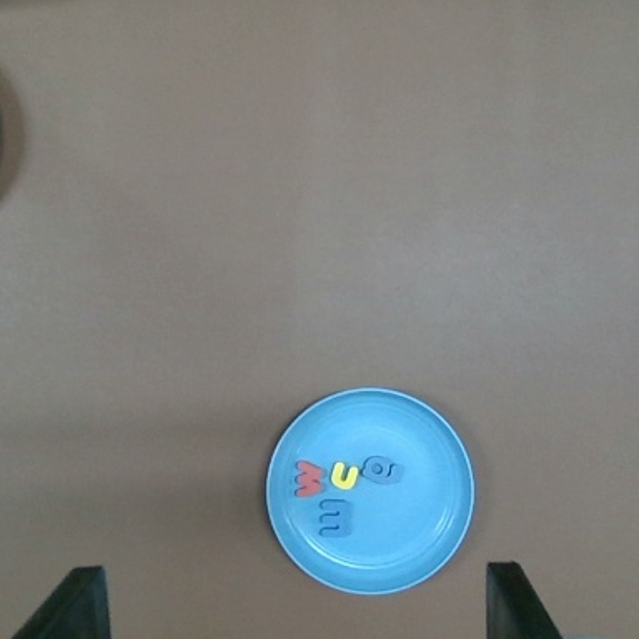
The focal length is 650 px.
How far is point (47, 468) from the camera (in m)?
0.646
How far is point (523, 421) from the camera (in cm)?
63.4
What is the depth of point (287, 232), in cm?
64.1
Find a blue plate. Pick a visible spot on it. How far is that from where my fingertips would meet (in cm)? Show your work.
Where the fingertips would meet: at (299, 573), depth: about 16.4 cm
Blue plate: at (368, 476), depth: about 63.1 cm
Ahead = object depth - fingertip depth = 63.1 - 16.4 = 46.7 cm
Right of the fingertips: about 3.7 cm
Down from the fingertips: about 7.5 cm
Straight-line distance = sqrt(ahead^2 + right^2 + down^2) = sqrt(46.7^2 + 3.7^2 + 7.5^2) = 47.4 cm
